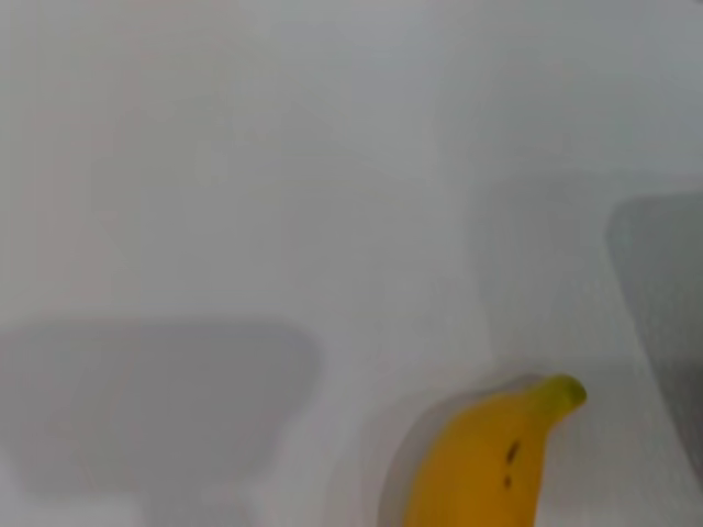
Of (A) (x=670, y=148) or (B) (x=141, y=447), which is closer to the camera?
(B) (x=141, y=447)

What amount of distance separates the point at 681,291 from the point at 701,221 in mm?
48

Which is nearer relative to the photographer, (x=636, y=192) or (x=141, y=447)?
(x=141, y=447)

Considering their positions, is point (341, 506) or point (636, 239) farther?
point (636, 239)

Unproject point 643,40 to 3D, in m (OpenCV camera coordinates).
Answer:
(0.170, -0.129, 0.383)

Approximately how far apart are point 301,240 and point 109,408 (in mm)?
90

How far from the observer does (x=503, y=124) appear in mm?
315

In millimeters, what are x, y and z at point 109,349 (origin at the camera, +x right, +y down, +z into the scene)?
(-74, 26, 211)

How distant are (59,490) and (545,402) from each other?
14.9cm

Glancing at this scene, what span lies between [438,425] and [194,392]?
0.084m

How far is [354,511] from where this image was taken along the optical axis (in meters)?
0.210

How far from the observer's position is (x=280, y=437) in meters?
0.214

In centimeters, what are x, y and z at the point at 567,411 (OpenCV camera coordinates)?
(7.6, 4.9, 22.8)

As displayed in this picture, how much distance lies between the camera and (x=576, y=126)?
1.081 feet

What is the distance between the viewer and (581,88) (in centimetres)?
34.5

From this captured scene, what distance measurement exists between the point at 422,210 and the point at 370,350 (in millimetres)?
69

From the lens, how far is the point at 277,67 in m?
0.290

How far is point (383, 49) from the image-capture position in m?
0.315

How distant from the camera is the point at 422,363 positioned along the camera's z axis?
9.51 inches

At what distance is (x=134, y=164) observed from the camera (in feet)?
0.806

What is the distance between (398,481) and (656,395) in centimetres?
11.7
